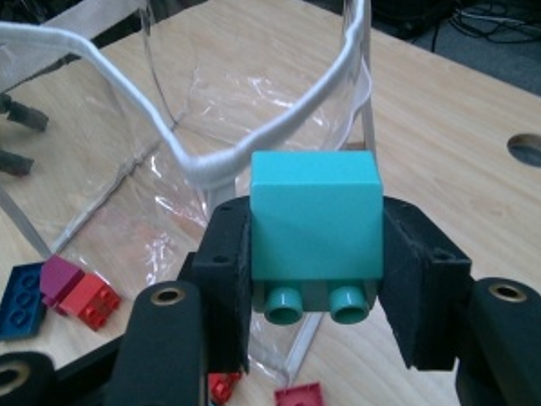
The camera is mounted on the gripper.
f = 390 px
In this picture, how far from the camera is the surface at <22, 241>, in mm?
Approximately 373mm

In this picture, how far from the camera is the surface at <353, 379>, in mm?
Approximately 269mm

In this picture, how far from the camera is the surface at <389, 272>, in mm?
Approximately 90mm

